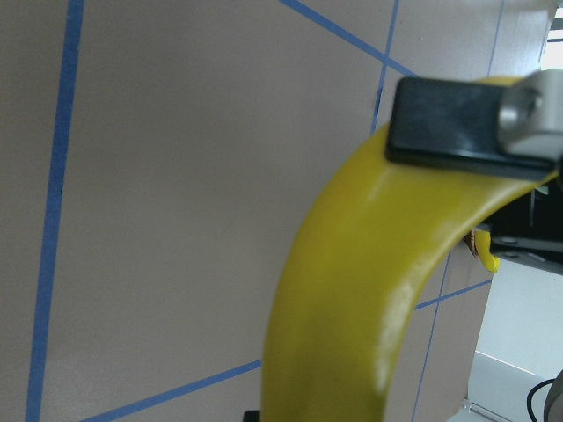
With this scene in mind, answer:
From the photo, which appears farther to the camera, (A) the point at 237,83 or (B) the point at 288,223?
(B) the point at 288,223

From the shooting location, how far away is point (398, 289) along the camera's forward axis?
11.4 centimetres

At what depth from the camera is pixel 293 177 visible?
459 millimetres

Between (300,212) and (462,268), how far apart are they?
63.5 cm

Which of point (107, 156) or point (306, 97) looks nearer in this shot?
point (107, 156)

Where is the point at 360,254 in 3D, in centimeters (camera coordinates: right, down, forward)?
(2.2, 1.2, 11.4)

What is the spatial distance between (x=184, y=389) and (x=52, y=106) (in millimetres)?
286

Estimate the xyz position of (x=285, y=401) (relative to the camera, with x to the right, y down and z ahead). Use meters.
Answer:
(0.001, 0.054, 0.117)

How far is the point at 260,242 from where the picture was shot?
1.454 ft

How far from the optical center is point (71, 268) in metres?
0.302

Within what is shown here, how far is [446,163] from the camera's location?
10.2cm

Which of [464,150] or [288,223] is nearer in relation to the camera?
[464,150]

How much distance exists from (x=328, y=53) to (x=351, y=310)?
1.330ft

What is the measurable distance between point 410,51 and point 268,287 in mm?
395

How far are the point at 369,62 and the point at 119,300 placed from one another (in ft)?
1.325

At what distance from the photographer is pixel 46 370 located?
303 millimetres

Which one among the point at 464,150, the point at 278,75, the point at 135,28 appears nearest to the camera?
the point at 464,150

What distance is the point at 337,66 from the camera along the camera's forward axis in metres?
0.476

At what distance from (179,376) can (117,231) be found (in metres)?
0.167

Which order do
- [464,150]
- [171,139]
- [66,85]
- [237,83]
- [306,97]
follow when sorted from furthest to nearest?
[306,97] → [237,83] → [171,139] → [66,85] → [464,150]

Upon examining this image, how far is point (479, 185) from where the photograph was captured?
0.352 feet

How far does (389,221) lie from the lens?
0.375 ft

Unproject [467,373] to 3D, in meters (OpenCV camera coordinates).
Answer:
(0.545, 0.470, 1.193)
